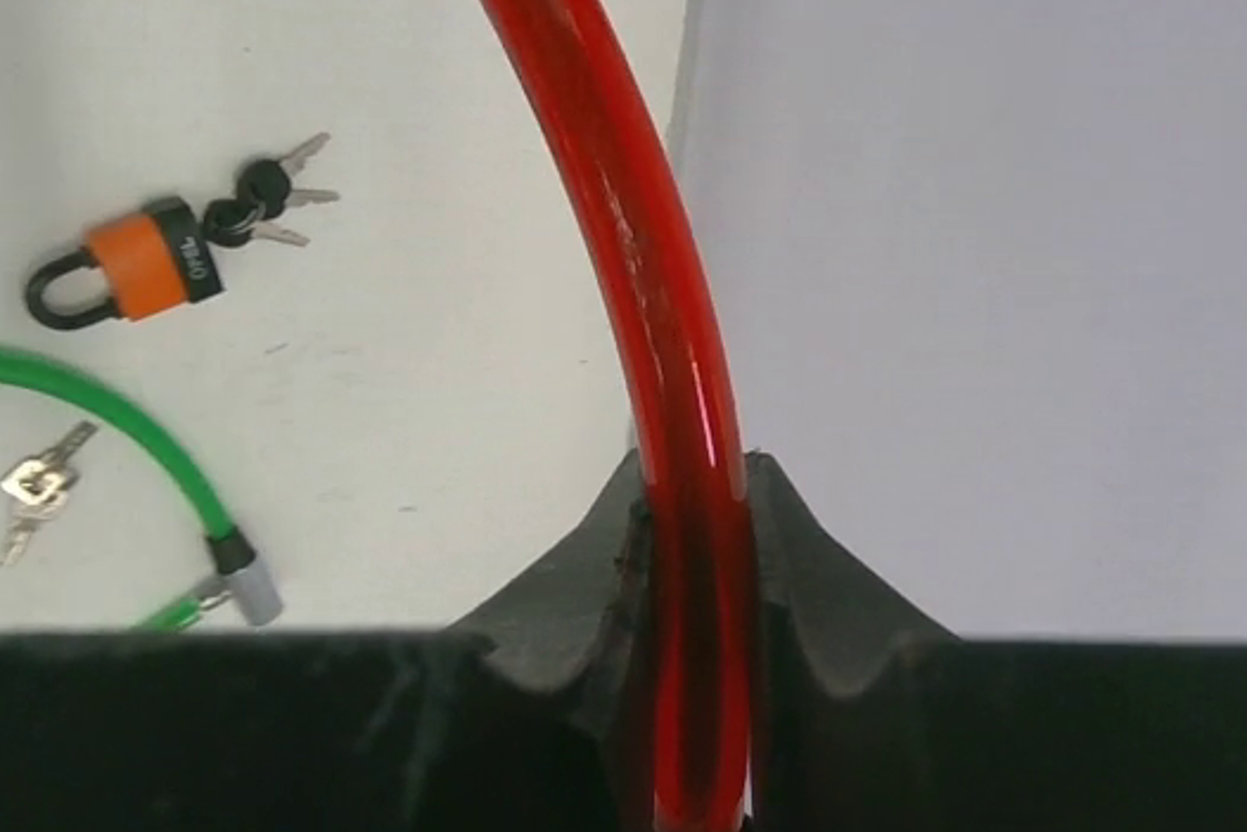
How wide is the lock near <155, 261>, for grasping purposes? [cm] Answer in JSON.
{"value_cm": 4.1}
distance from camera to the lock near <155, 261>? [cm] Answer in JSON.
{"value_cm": 40.0}
